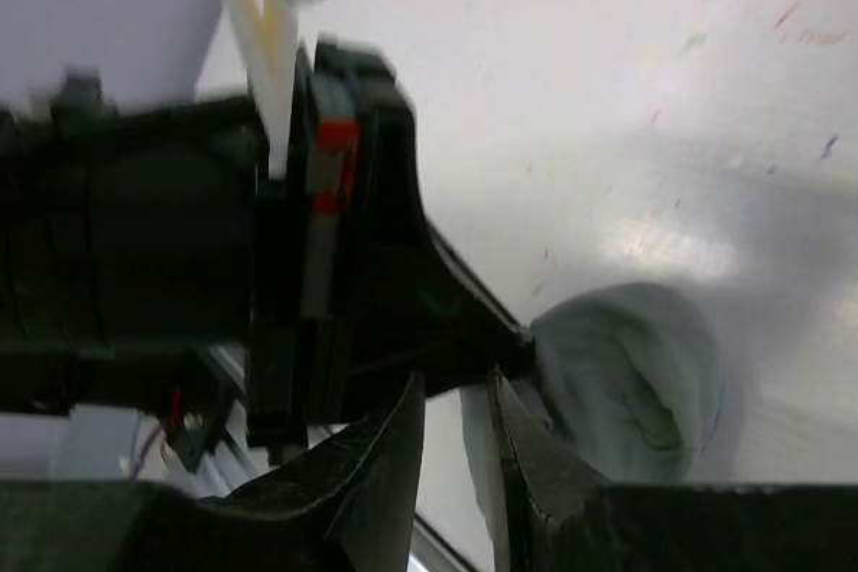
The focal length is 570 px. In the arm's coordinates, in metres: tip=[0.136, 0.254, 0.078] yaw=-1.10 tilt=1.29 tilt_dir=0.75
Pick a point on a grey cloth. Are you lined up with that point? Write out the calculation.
Grey cloth: at (624, 386)
Where the gripper would land, going straight down: (586, 413)
Offset right in the image ≈ 0.013 m
Offset up in the image ≈ 0.008 m
Image right, in the arm's axes = (cos(yaw), sin(yaw)) = (cos(-1.10), sin(-1.10)) = (0.454, -0.891)
Image up, in the arm's axes = (-sin(yaw), cos(yaw)) = (0.891, 0.454)
Move = offset right × image right + offset up × image up = 0.013 × (0.454, -0.891) + 0.008 × (0.891, 0.454) = (0.013, -0.008) m
Goal = tip + move = (0.136, 0.254) + (0.013, -0.008) = (0.149, 0.246) m
Length of the move = √(0.013² + (-0.008)²) = 0.015 m
Lined up (within 0.02 m)? 0.015 < 0.02, so yes
